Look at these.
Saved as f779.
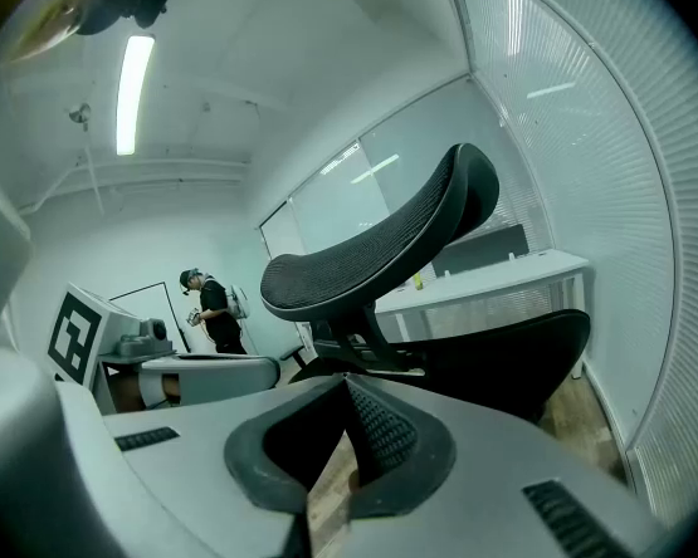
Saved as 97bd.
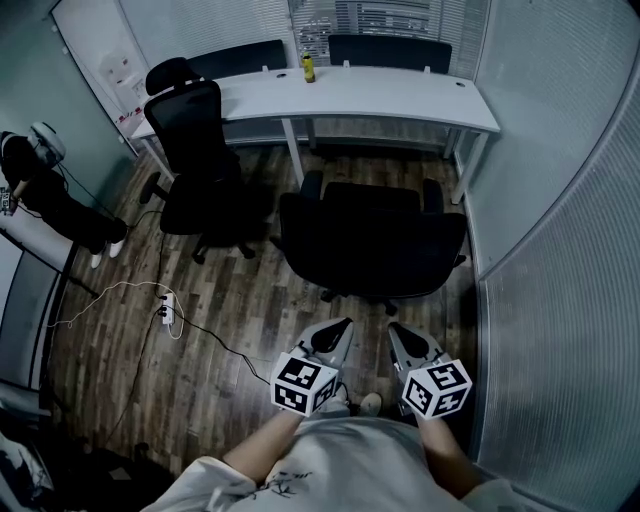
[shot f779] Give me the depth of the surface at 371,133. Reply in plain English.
5.6 ft.
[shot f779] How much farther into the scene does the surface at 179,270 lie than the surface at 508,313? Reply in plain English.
Depth difference is 2.5 ft.
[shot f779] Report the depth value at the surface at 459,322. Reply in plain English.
It's 6.0 ft away.
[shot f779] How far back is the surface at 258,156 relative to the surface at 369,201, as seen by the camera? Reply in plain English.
Something like 2.6 ft.
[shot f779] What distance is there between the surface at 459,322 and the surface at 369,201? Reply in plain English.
roughly 5.2 ft
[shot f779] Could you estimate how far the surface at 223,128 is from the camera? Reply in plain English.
About 6.8 ft.
